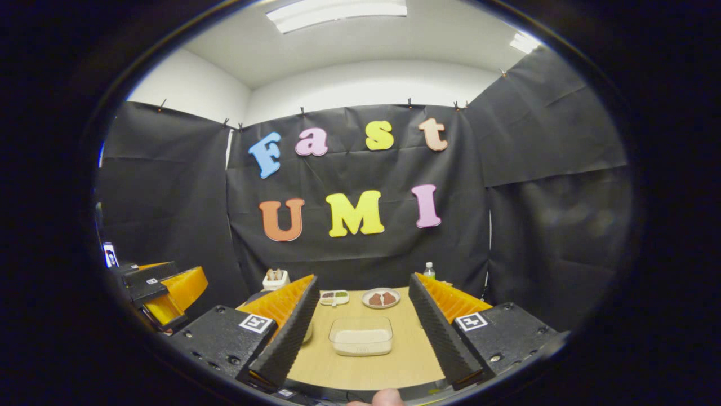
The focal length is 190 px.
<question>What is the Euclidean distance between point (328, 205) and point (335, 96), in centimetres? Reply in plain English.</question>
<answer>A straight line from point (328, 205) to point (335, 96) would be 123.1 centimetres long.</answer>
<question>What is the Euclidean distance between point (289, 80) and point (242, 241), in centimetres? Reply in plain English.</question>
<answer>A straight line from point (289, 80) to point (242, 241) would be 198.2 centimetres long.</answer>
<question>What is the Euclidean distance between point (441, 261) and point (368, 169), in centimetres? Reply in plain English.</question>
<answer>A straight line from point (441, 261) to point (368, 169) would be 85.6 centimetres long.</answer>
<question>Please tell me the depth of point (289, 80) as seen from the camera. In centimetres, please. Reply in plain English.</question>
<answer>The z-distance from the camera to point (289, 80) is 147.6 centimetres.</answer>
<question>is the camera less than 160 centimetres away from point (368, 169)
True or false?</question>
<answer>true</answer>
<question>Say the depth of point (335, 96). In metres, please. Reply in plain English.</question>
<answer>Point (335, 96) lies at roughly 1.427 metres from the camera.</answer>
